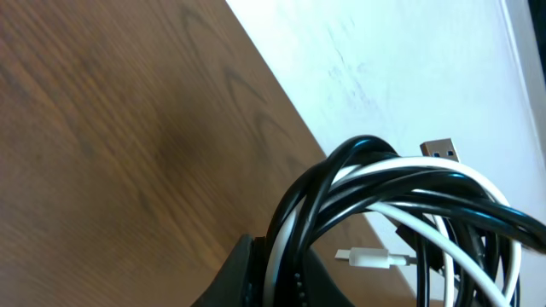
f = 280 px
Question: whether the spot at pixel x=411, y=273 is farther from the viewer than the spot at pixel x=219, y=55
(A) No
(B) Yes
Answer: B

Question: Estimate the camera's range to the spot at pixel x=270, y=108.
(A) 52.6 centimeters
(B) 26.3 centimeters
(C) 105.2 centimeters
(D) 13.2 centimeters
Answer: A

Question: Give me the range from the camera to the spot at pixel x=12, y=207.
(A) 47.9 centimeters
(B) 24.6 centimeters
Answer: B

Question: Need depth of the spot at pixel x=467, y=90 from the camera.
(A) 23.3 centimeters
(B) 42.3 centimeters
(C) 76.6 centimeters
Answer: B

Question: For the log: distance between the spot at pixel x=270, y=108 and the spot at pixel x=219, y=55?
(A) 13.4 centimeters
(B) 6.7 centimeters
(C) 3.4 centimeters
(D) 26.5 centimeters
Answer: A

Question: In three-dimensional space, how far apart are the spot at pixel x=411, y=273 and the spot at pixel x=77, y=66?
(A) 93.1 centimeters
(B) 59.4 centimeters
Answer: A

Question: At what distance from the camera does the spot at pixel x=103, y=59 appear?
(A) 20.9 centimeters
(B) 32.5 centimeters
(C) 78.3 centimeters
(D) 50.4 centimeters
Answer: B

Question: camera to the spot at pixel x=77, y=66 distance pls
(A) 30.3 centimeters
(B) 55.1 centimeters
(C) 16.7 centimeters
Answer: A

